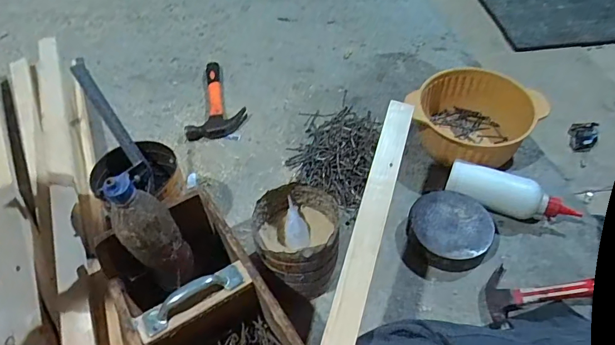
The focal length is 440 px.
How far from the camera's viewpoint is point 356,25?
47.68 inches

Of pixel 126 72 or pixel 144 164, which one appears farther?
pixel 126 72

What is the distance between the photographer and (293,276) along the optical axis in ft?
2.058

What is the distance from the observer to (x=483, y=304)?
26.95 inches

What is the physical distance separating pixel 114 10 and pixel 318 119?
2.571 feet

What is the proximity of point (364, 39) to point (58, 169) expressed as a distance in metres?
0.791

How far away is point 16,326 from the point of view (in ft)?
2.051

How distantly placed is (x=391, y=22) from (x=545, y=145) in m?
0.600

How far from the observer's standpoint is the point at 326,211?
683 mm

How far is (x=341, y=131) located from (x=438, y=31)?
1.794 ft

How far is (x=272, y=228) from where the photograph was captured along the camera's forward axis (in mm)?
696

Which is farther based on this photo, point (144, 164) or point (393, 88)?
point (393, 88)

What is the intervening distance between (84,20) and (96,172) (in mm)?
770

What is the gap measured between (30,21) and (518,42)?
161.1 cm

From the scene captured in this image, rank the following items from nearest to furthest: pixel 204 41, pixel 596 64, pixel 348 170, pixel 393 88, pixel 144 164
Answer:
1. pixel 144 164
2. pixel 348 170
3. pixel 393 88
4. pixel 204 41
5. pixel 596 64

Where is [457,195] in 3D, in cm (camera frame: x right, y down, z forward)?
(26.3, 4.0, 77.2)

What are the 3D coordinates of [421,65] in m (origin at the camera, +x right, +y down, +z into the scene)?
(0.289, -0.269, 1.108)

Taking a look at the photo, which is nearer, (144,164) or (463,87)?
(144,164)

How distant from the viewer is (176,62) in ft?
3.690

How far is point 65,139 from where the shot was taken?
33.59 inches

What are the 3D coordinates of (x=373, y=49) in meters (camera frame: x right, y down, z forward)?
(0.172, -0.322, 1.146)

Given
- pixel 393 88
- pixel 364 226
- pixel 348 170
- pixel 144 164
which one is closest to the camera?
pixel 364 226

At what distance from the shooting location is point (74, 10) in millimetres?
1282
